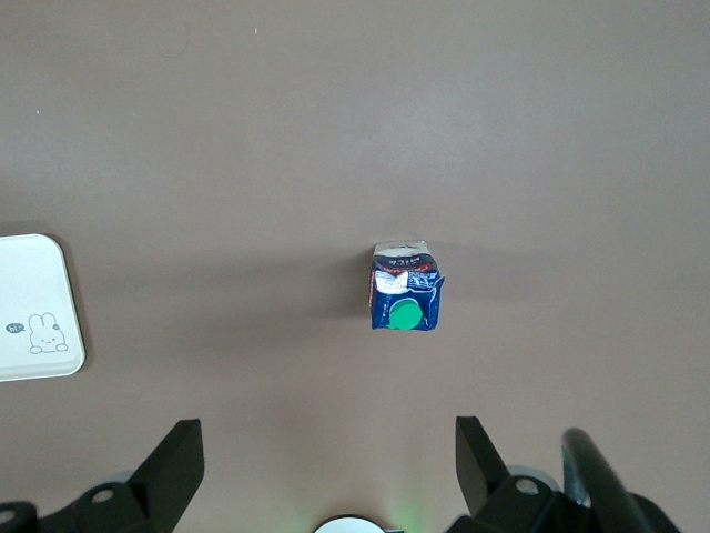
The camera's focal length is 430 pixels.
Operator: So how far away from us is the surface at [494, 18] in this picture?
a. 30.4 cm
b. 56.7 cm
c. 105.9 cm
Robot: b
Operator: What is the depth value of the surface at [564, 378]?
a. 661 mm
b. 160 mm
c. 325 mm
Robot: a
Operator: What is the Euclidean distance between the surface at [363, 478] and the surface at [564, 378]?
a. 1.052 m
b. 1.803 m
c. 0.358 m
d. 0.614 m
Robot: c
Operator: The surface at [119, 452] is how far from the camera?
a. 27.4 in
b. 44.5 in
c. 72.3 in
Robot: a
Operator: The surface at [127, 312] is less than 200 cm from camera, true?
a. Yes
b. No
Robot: a
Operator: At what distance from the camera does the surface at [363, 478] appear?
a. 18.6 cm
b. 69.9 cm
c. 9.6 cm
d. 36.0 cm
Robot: b
